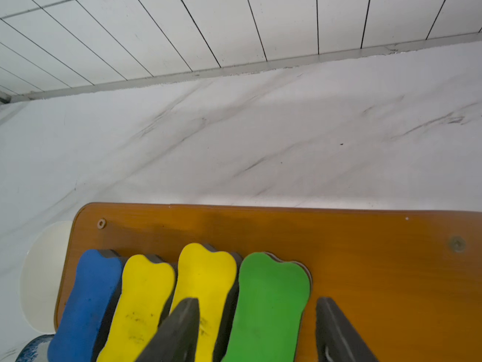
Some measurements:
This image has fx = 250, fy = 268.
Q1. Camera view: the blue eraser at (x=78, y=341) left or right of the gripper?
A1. Left

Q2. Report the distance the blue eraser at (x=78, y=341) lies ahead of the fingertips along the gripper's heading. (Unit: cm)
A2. 3.0cm

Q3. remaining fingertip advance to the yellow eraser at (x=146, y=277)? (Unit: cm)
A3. 4.7cm

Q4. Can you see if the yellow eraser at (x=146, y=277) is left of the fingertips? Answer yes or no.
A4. Yes

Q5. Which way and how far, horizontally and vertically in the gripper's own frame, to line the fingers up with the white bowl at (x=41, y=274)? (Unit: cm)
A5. Left by 28.4cm, down by 17.0cm

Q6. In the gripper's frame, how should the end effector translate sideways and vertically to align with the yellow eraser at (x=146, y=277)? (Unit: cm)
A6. Left by 6.9cm, down by 3.6cm

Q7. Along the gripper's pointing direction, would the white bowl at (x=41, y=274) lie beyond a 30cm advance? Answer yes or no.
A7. No

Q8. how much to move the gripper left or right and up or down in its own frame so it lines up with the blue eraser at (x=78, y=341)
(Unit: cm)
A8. Left by 11.2cm, down by 7.0cm

